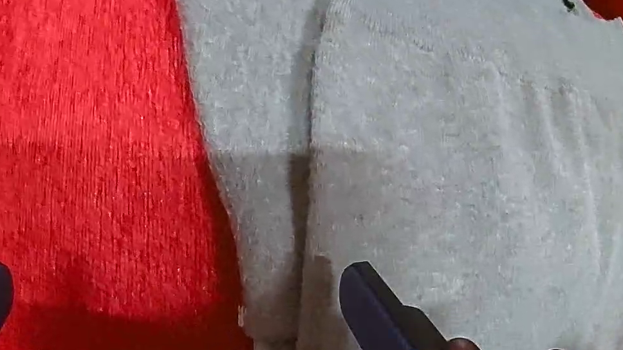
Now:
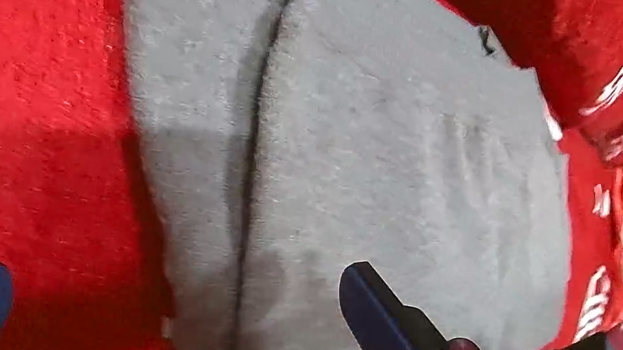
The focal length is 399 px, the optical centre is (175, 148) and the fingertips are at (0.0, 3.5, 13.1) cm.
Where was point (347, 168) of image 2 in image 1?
[413, 148]
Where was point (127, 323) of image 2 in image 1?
[203, 314]
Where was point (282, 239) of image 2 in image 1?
[342, 224]
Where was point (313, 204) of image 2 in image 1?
[378, 188]
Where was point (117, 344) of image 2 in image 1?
[196, 334]
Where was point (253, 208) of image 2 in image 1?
[310, 197]
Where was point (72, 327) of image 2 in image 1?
[154, 318]
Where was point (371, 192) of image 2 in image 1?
[442, 171]
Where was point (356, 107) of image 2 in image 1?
[417, 85]
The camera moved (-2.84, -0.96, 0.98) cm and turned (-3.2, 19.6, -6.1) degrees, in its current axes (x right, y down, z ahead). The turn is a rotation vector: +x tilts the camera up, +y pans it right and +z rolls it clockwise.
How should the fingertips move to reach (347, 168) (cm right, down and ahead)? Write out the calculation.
Match in image 1: (413, 148)
Lens distortion: too large to triangulate
Depth by eye ≈ 16.5 cm
Right of the camera ≈ 7.6 cm
Down from the camera ≈ 0.9 cm
Offset = (right, down, depth) - fingertips = (7.6, 0.9, 16.5) - (0.0, 3.5, 13.1) = (7.6, -2.6, 3.4) cm
Is that point where the fingertips would close? no
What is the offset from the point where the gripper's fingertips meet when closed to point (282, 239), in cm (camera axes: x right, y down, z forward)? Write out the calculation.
Match in image 1: (342, 224)
Lens distortion: too large to triangulate
Depth by eye ≈ 14.1 cm
Right of the camera ≈ 4.0 cm
Down from the camera ≈ 3.3 cm
Offset = (right, down, depth) - fingertips = (4.0, 3.3, 14.1) - (0.0, 3.5, 13.1) = (4.0, -0.2, 1.0) cm
Is that point where the fingertips would close? maybe
